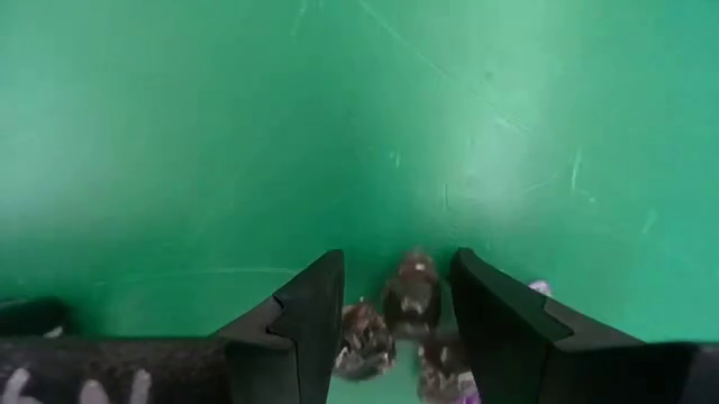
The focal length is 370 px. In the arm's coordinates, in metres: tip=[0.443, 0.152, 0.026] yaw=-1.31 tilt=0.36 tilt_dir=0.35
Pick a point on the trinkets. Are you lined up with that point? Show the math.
Trinkets: at (410, 294)
Going straight down, the gripper lands at: (399, 265)
Gap right in the image ≈ 0.002 m
Gap up in the image ≈ -0.008 m
Image right, in the arm's axes = (cos(yaw), sin(yaw)) = (cos(-1.31), sin(-1.31)) = (0.258, -0.966)
Image up, in the arm's axes = (-sin(yaw), cos(yaw)) = (0.966, 0.258)
Move = gap right × image right + gap up × image up = 0.002 × (0.258, -0.966) + (-0.008) × (0.966, 0.258) = (-0.007, -0.004) m
Target = tip + move = (0.443, 0.152) + (-0.007, -0.004) = (0.436, 0.148) m
Length of the move = √((-0.007)² + (-0.004)²) = 0.008 m
Lined up (within 0.02 m)? 0.008 < 0.02, so yes
